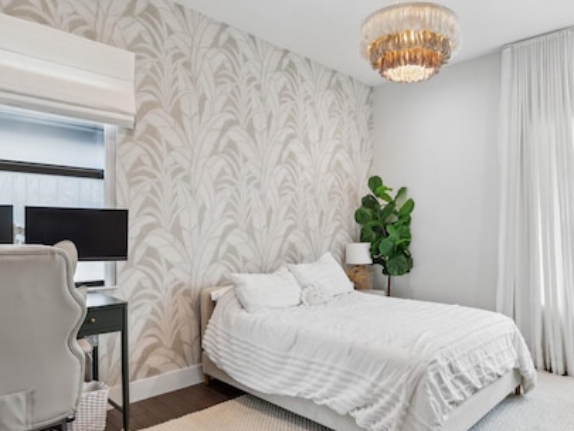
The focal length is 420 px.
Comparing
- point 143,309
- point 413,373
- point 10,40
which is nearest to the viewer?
point 413,373

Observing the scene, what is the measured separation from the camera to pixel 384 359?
86.5 inches

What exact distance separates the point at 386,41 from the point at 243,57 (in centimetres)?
176

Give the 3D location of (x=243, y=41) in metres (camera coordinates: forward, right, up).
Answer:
(3.83, -0.37, 1.54)

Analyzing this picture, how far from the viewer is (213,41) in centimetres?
364

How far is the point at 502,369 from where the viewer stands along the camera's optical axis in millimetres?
2548

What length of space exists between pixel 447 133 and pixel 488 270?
59.3 inches

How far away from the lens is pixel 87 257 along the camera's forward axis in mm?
2694

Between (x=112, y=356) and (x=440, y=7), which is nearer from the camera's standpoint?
(x=440, y=7)

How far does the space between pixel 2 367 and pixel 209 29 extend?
2839mm

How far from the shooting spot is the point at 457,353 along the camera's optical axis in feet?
7.43

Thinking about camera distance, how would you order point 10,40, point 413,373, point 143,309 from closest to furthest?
point 413,373, point 10,40, point 143,309

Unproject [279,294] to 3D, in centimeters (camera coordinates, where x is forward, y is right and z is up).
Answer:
(337, -4, -64)

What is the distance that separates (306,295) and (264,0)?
2376 mm

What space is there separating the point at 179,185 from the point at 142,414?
1.68m

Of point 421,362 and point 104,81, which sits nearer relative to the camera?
point 421,362

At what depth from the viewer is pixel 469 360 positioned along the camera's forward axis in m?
2.32

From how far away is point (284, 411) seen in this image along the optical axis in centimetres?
288

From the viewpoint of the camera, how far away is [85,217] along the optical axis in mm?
2726

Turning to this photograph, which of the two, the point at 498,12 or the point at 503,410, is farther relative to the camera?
the point at 498,12

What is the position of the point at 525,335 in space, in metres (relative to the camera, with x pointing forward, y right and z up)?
(3.57, 2.20, -1.11)

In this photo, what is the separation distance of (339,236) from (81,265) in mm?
2582

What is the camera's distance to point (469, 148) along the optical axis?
4146mm
